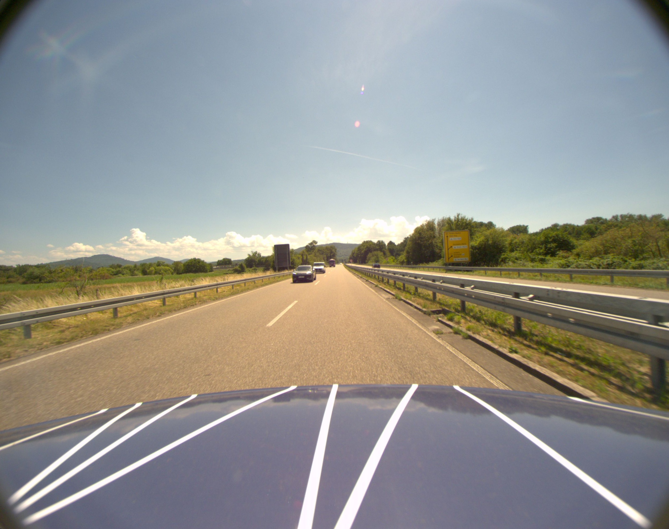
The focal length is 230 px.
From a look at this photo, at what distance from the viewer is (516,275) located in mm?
20277

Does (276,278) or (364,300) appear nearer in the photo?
(364,300)

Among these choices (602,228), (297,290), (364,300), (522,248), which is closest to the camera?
(364,300)

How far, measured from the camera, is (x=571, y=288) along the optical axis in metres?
12.5

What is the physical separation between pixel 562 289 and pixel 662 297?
10.4 ft

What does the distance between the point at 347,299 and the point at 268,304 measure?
3670 mm

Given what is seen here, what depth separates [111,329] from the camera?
6398 millimetres

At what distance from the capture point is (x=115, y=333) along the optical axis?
6287 millimetres

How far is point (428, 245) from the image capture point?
47930 mm

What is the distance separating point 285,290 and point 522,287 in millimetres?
14499

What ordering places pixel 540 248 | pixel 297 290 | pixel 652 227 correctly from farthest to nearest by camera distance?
pixel 540 248
pixel 652 227
pixel 297 290

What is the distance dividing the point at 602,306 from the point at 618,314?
1514mm

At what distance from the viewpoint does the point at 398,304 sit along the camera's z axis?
371 inches

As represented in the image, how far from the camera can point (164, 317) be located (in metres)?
8.09

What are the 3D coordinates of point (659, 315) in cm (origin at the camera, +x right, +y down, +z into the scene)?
(897, 134, 650)

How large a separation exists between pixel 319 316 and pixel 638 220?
25.8 metres

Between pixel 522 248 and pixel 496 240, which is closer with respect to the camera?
pixel 496 240

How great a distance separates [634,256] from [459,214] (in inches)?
867

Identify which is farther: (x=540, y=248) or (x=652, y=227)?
(x=540, y=248)

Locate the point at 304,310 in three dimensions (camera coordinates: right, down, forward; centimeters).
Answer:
(-116, 157, 855)

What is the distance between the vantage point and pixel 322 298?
11.1 m

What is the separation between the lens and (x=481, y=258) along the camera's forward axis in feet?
98.3

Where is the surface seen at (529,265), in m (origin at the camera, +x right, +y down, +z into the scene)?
(19.94, -0.16, 24.19)
